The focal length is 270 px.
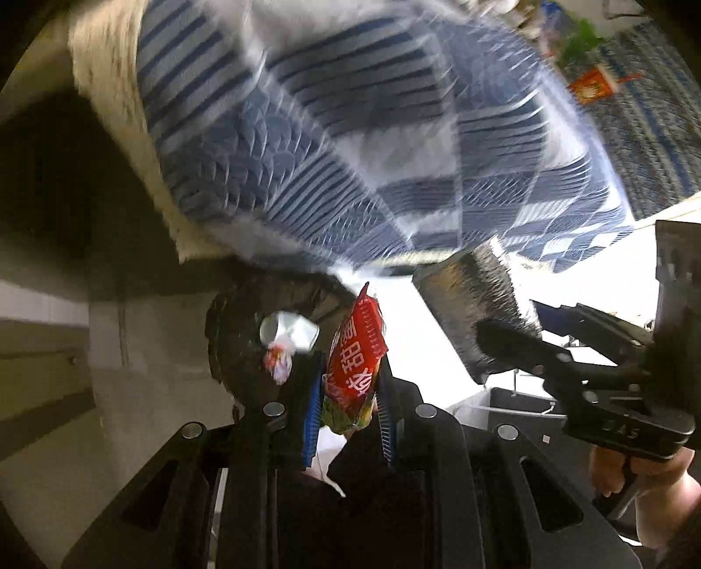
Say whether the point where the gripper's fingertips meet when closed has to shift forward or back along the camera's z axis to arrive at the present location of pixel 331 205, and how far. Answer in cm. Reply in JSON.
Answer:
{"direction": "forward", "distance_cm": 7.2}

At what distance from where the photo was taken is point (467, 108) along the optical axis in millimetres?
111

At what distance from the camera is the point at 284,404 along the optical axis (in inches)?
3.30

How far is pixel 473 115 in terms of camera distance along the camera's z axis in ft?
0.38

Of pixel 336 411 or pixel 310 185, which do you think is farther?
pixel 310 185

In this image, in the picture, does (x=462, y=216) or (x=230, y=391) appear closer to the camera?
(x=462, y=216)

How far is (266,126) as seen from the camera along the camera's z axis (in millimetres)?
105

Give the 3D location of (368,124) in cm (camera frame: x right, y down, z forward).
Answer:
(0.9, -9.2, 12.7)

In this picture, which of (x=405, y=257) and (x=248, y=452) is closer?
(x=248, y=452)

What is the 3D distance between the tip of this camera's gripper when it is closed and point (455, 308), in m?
0.06

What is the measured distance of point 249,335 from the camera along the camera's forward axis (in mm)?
420

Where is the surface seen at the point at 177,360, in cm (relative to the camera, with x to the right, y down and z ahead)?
(-54.6, 21.5, 70.2)

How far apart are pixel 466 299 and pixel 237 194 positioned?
0.14 meters

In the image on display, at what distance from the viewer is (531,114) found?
0.11 m

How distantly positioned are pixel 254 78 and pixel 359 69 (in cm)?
4.4

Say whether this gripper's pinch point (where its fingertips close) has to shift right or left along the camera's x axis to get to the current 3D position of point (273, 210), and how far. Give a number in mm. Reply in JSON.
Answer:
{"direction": "left", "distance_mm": 52}

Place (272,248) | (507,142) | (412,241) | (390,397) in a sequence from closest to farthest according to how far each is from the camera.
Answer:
(390,397) → (507,142) → (272,248) → (412,241)

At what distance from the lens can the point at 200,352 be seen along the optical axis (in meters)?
0.74

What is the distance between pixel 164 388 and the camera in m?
0.67

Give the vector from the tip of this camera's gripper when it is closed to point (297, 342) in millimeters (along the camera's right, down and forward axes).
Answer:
(-95, 53, 336)

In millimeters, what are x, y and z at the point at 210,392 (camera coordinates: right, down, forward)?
(-449, 318, 731)

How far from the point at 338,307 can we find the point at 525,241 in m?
0.34

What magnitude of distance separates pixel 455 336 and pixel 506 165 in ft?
0.45

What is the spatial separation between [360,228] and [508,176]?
5.97 inches

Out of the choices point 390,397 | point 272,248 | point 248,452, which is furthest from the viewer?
point 272,248

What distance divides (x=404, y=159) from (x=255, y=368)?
0.37m

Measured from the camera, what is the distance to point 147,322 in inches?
26.37
